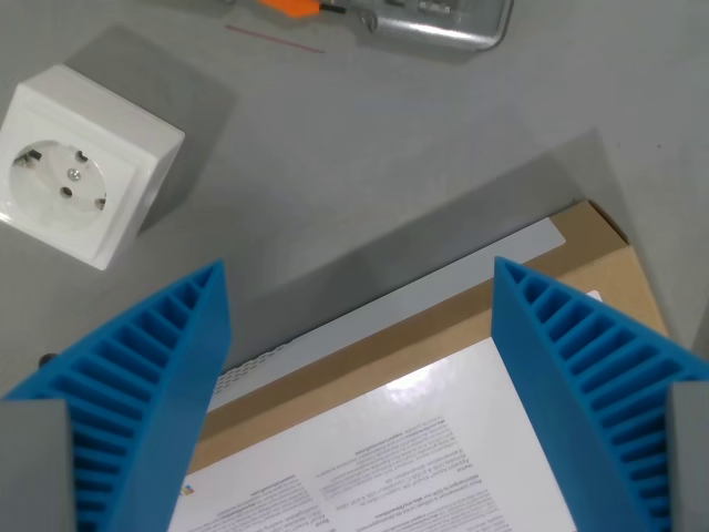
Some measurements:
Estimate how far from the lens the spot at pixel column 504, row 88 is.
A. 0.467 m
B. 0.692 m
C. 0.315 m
C

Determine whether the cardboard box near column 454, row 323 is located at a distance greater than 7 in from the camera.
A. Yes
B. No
A

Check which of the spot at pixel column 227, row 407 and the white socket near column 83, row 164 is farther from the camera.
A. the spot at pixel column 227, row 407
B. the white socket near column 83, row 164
A

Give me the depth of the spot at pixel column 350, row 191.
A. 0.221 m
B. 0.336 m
B

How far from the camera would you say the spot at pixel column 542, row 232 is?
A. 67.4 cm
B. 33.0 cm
B

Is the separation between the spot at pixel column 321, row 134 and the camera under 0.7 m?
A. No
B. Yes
B

